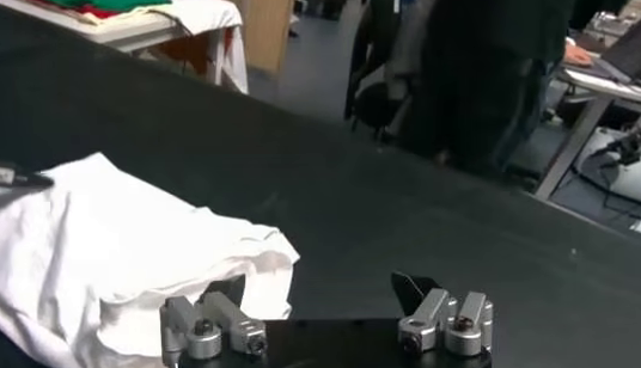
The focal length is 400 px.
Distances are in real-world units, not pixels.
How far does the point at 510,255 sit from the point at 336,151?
268 millimetres

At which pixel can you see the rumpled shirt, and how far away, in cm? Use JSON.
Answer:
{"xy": [96, 238], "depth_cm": 29.6}

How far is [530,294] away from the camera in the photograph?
1.409 feet

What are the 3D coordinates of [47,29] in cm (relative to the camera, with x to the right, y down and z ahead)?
(-55.3, -31.3, 76.9)

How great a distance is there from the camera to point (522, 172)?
2.320 meters

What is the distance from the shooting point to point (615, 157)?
1824 mm

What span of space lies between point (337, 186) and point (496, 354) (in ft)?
0.848

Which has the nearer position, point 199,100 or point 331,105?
point 199,100

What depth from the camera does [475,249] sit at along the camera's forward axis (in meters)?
0.472

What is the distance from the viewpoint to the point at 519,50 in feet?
3.357

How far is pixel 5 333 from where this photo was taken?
0.280 meters

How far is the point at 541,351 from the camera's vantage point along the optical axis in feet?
1.217

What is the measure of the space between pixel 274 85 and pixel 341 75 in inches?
24.05

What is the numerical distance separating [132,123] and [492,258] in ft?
1.650

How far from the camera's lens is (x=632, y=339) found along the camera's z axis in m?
0.407

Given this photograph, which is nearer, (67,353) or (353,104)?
(67,353)

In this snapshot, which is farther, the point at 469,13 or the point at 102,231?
the point at 469,13

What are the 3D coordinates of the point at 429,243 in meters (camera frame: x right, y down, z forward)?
(0.127, 0.069, 0.466)
